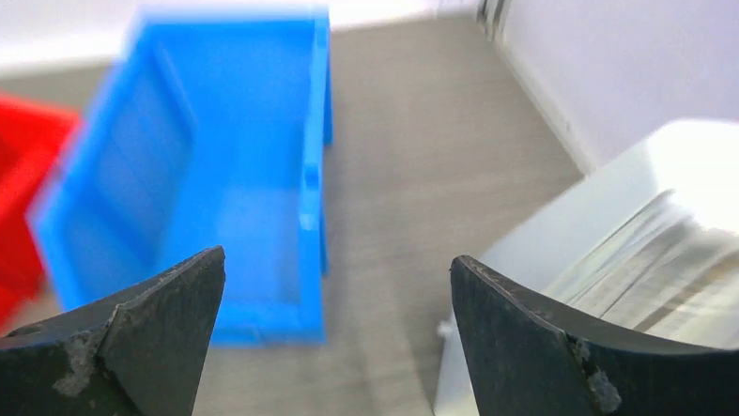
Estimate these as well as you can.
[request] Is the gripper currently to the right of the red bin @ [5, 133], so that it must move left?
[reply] Yes
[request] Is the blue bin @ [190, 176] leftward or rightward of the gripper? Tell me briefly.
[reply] Easy: left.
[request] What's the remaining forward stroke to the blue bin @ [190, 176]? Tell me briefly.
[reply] 17.8 cm or so.
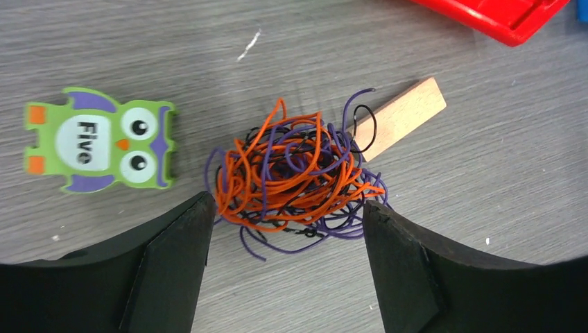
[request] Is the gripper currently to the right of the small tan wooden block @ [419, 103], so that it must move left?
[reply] No
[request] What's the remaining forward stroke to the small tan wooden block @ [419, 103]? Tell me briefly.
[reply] 8.4 cm or so.
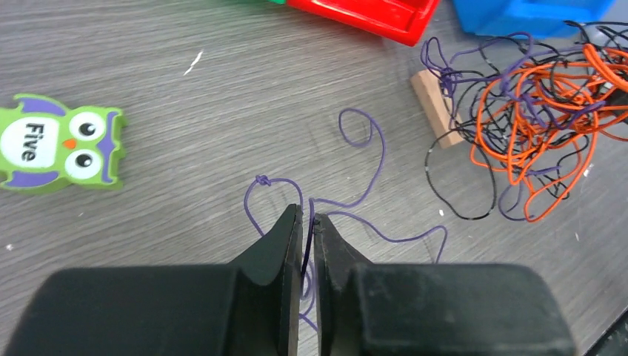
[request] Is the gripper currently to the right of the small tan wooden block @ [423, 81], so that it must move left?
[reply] No
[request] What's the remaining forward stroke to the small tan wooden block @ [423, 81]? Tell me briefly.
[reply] 17.6 cm or so.
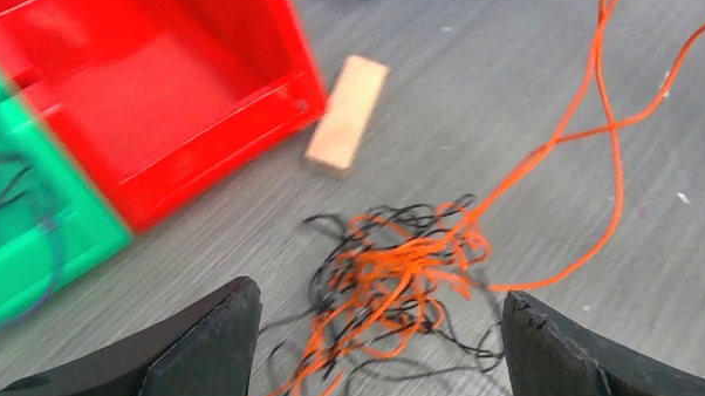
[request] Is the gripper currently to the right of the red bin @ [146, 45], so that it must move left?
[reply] Yes
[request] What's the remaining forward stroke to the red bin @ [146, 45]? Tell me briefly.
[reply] 19.7 cm or so.
